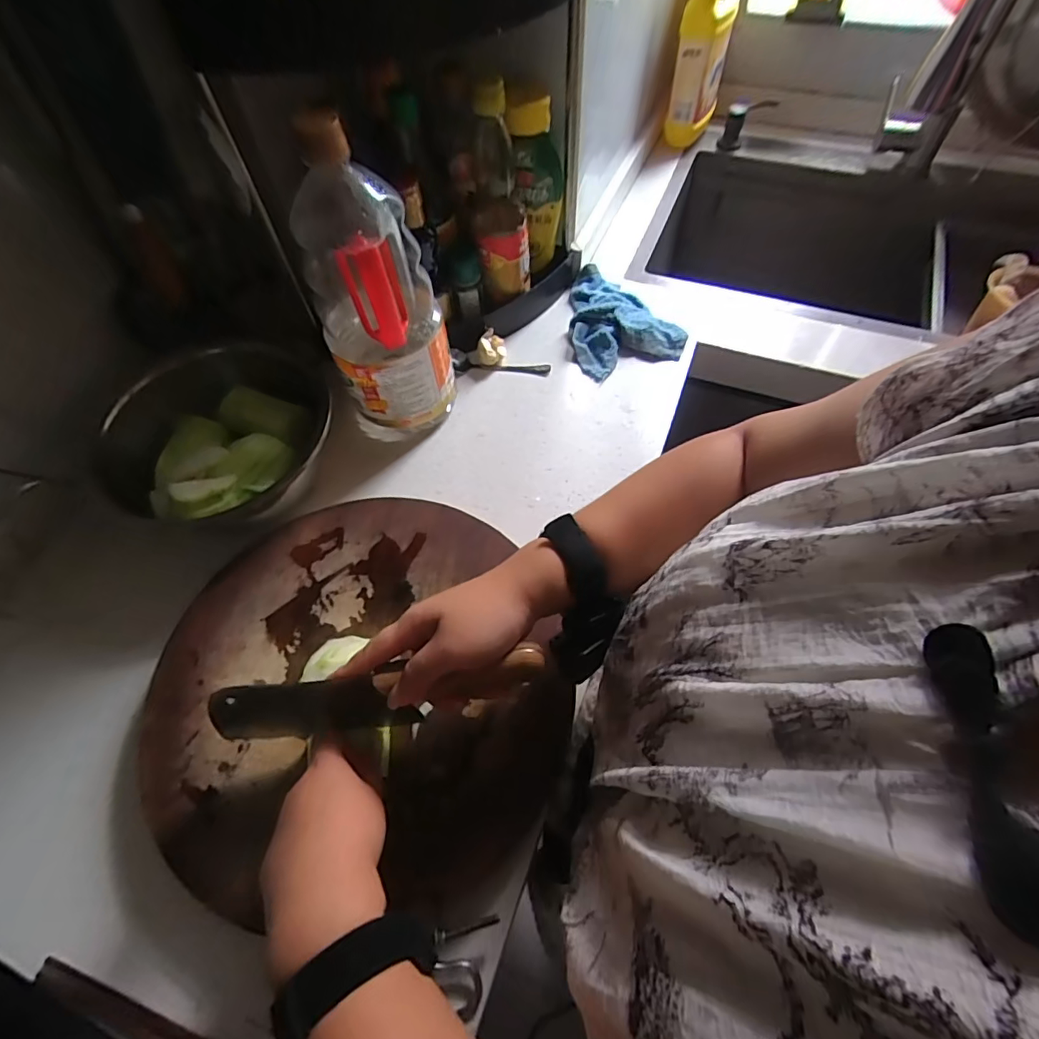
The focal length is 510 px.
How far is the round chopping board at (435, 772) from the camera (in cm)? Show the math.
Opposite edges: (141, 716), (572, 716)
True span ~ 36.9 cm
Span in the image = 572 - 141 = 431 px
Depth = focal length * true span / span in the image = 510 * 36.9 / 431 = 43.7 cm
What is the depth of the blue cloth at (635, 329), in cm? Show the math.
Opposite edges: (573, 284), (678, 360)
True span ~ 16.8 cm
Span in the image = sqrt((678 - 573)**2 + (360 - 284)**2) = 130 px
Depth = focal length * true span / span in the image = 510 * 16.8 / 130 = 65.9 cm
